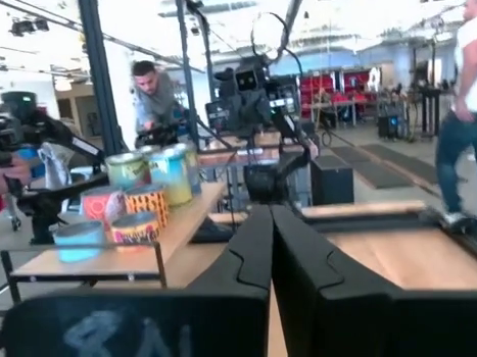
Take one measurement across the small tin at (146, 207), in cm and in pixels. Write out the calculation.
Real size ≈ 5.8 cm
Edges: (128, 211), (167, 204)
Size in the image = √((167 - 128)² + (211 - 204)²) = 40 px
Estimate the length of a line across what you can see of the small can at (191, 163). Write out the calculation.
Real size ≈ 10.0 cm
Edges: (183, 143), (201, 188)
Size in the image = √((201 - 183)² + (188 - 143)²) = 48 px
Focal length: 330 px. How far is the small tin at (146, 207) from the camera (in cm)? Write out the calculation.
Distance = focal length · real size / size in the image = 330 · 5.8 / 40 = 47.9 cm
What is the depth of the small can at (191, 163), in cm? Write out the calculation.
Distance = focal length · real size / size in the image = 330 · 10.0 / 48 = 68.8 cm
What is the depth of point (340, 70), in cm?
531.9
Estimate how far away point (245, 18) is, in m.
4.625
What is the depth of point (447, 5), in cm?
478.8
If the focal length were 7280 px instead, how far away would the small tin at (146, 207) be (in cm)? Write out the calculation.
Distance = focal length · real size / size in the image = 7280 · 5.8 / 40 = 1055.6 cm
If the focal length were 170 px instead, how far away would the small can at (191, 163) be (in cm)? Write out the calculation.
Distance = focal length · real size / size in the image = 170 · 10.0 / 48 = 35.4 cm
